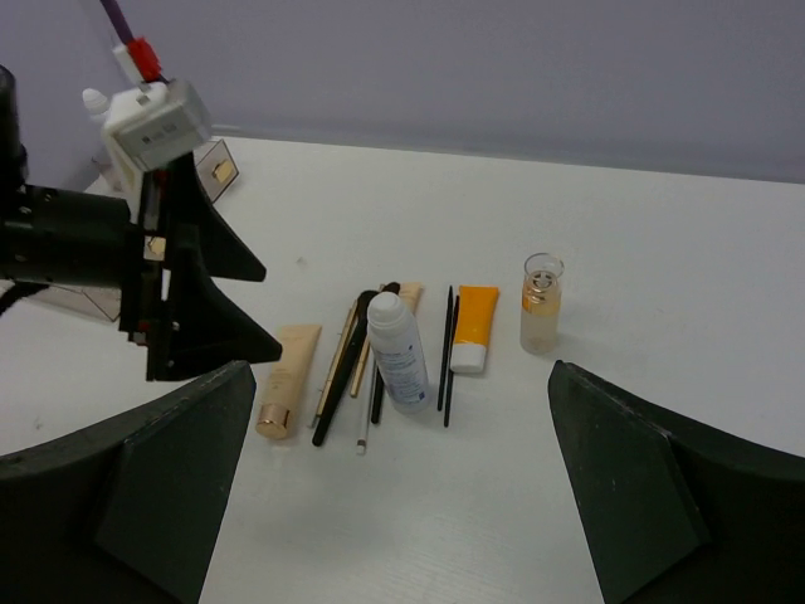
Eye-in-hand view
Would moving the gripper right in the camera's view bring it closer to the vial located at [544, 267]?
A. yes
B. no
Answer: A.
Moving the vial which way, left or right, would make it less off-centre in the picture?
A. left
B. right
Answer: A.
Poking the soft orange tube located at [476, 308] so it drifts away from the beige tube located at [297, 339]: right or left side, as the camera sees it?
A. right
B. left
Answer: B.
